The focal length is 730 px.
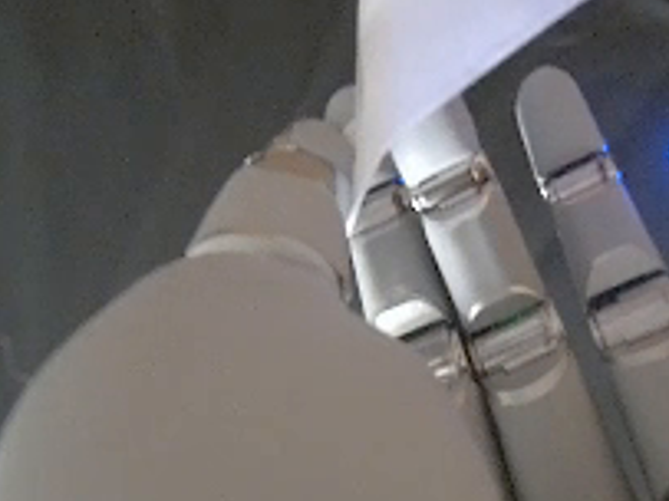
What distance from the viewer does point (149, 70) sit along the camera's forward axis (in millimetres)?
562

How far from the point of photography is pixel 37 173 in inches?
23.79

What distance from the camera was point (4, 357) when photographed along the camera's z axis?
0.62 m

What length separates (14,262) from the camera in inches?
24.19

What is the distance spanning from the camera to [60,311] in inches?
23.38

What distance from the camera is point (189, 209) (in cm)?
54.7

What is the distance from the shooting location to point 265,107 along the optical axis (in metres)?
0.52

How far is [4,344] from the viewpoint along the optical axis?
61.8cm
